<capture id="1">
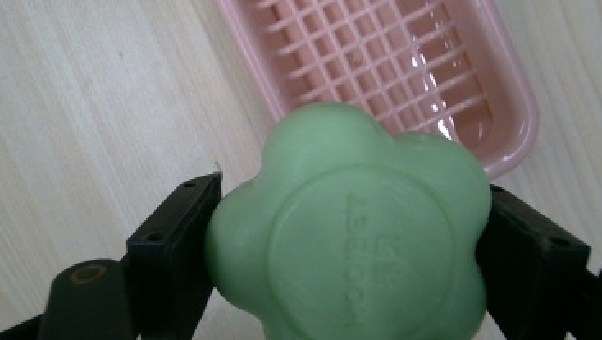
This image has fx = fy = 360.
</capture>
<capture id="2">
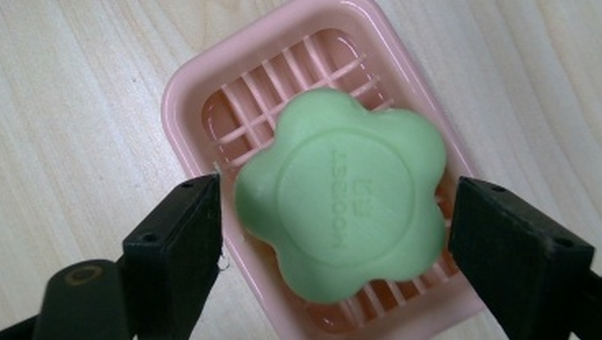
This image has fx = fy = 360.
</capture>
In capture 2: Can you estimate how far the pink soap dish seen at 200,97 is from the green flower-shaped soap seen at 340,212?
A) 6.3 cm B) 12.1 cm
A)
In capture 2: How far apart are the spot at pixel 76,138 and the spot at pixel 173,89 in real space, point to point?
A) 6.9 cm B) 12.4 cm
A)
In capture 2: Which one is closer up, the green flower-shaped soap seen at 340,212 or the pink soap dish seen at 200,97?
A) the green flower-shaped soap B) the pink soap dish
A)
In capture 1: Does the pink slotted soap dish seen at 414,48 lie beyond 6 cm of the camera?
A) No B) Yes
B)
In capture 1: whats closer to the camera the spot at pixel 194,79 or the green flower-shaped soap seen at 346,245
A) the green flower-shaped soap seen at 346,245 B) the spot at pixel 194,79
A)
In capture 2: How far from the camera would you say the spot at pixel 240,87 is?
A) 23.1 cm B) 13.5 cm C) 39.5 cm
B)
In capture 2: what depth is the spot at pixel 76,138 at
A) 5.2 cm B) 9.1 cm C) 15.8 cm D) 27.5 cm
C)
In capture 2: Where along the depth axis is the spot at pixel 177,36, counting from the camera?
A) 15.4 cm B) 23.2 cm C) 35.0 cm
A)
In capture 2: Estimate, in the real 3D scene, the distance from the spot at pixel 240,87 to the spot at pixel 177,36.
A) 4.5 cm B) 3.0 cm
A)
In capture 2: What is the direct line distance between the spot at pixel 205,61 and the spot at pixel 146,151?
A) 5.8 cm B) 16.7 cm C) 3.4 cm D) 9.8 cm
A)
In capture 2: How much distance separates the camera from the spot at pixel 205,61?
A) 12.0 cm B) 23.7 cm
A)
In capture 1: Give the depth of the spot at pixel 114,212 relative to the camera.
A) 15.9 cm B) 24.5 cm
A)
